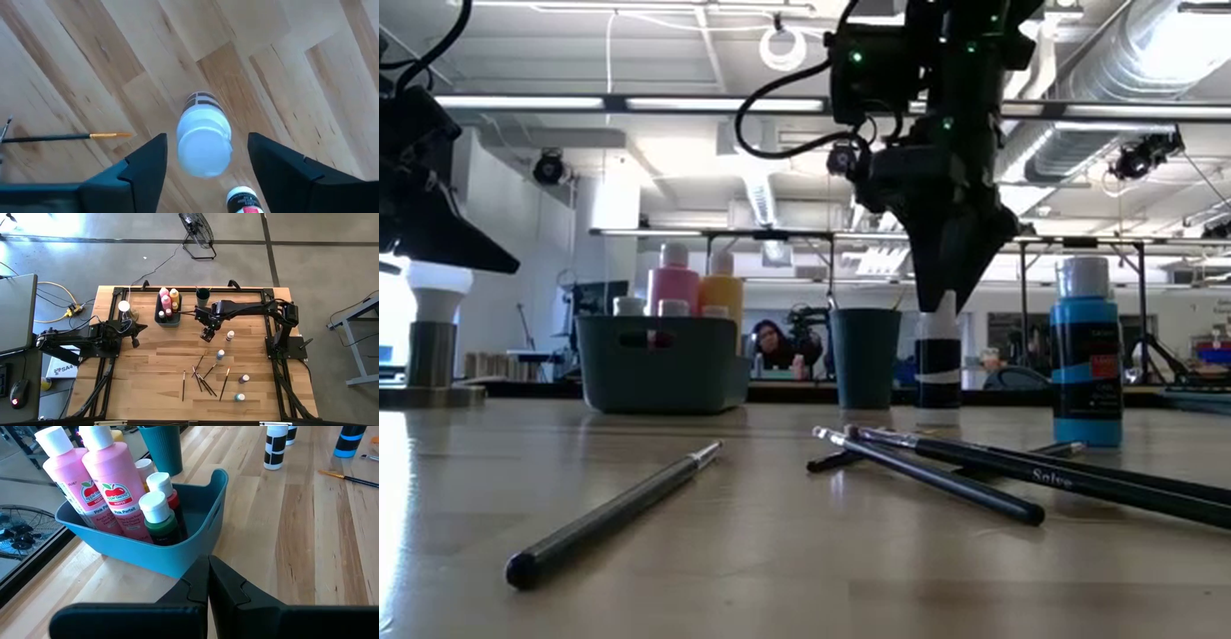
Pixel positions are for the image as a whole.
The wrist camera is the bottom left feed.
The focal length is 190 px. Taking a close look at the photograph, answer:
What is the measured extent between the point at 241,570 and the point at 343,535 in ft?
0.452

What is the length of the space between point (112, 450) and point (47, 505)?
2.591 m

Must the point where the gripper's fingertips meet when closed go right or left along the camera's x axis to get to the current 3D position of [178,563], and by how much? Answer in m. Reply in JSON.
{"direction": "left", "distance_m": 0.022}

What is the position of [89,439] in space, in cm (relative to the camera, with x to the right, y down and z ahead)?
(-9.6, -8.9, 18.0)

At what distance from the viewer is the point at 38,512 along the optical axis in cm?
118.6

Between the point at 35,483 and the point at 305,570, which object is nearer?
the point at 305,570

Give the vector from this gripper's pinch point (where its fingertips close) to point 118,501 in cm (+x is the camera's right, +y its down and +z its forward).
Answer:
(-9.1, -5.6, 10.6)

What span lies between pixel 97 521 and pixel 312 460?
1.301 ft

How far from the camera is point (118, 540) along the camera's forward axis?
20.0 centimetres

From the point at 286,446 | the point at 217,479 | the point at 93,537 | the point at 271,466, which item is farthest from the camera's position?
the point at 286,446

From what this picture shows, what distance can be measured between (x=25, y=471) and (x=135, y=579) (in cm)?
408.9

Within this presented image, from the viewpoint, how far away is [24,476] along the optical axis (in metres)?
3.001

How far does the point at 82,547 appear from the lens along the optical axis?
308 millimetres

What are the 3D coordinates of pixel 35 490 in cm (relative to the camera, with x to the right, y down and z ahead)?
(-209.5, -58.6, 256.4)

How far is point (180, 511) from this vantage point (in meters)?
0.245

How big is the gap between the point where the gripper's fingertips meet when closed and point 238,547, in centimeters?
15.5

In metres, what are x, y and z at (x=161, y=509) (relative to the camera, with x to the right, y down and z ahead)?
(-0.028, -0.024, 0.187)

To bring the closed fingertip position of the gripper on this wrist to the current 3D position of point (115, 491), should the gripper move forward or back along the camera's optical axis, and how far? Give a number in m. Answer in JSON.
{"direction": "forward", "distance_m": 0.097}

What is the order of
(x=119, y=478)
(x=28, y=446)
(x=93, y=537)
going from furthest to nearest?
(x=28, y=446), (x=93, y=537), (x=119, y=478)

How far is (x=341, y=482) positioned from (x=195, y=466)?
0.277 metres

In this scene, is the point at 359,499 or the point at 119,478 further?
the point at 359,499

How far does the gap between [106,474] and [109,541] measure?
0.234 feet

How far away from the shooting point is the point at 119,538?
194mm

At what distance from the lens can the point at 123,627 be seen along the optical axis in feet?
0.116

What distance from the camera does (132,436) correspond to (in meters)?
3.565

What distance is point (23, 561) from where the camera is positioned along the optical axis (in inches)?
11.09

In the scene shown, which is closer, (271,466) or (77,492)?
(77,492)
